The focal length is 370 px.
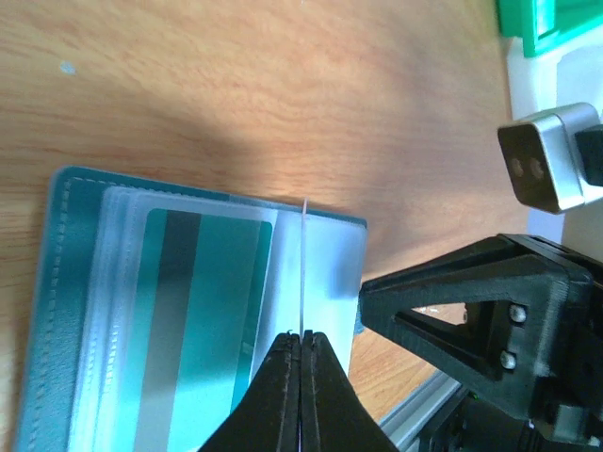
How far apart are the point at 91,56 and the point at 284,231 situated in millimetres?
90

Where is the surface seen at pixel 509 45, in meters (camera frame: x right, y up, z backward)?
(0.220, 0.185, -0.381)

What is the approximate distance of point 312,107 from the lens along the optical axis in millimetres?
171

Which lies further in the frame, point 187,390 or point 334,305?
point 334,305

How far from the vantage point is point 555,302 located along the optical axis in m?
0.137

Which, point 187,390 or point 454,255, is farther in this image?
point 454,255

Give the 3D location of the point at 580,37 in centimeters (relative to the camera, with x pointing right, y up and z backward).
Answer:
(24.8, 16.3, -32.1)

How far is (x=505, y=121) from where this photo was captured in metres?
0.412

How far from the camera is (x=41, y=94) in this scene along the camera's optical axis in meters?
0.094

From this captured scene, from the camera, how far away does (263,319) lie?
15.2 cm

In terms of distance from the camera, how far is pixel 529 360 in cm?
14.4

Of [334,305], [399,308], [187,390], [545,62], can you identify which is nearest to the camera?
[187,390]

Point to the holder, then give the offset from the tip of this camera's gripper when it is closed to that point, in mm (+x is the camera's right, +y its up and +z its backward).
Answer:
[61,311], offset (-65, 10, -4)

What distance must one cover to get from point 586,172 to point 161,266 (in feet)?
0.533

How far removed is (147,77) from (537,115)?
0.158 m

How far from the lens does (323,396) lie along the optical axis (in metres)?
0.062

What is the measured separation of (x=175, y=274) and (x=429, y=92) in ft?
0.724

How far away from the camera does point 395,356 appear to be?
0.280 metres
